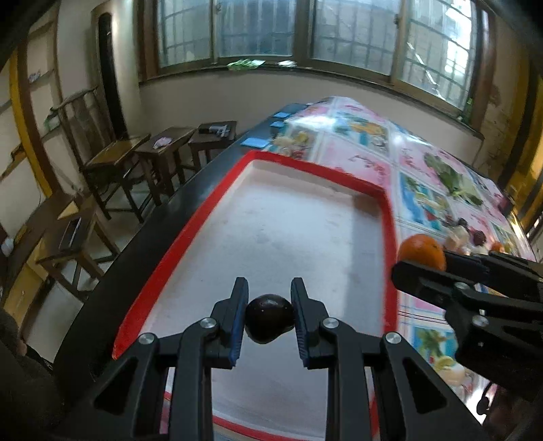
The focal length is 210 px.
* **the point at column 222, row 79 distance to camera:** 1148 mm
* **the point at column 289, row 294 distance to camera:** 181 mm
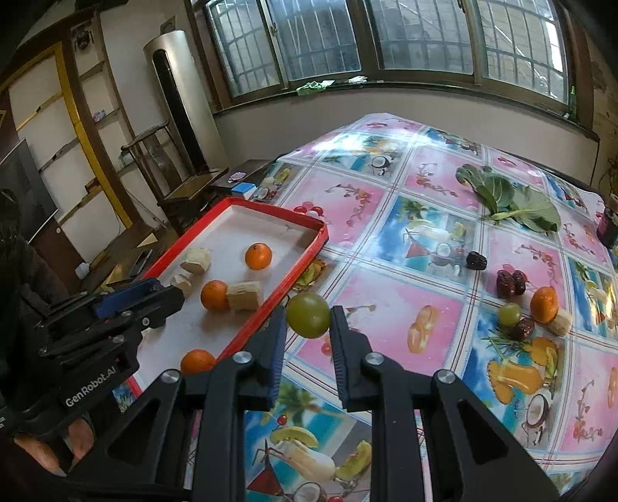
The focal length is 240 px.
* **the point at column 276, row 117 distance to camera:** 1472 mm
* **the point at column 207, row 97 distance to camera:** 1581 mm
